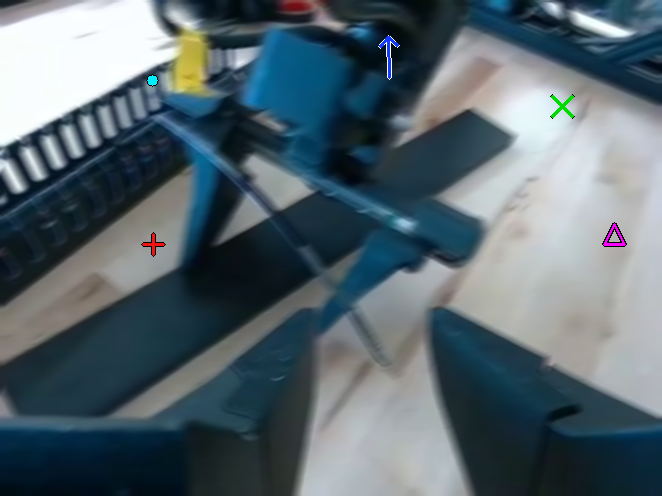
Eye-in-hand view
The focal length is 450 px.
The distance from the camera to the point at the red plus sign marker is 0.275 meters.
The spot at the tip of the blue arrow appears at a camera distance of 0.214 meters.
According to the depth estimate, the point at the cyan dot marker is 0.316 meters from the camera.
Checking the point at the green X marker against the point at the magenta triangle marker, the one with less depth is the point at the magenta triangle marker.
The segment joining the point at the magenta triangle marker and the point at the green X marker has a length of 0.174 meters.
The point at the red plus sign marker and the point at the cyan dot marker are 0.125 meters apart.
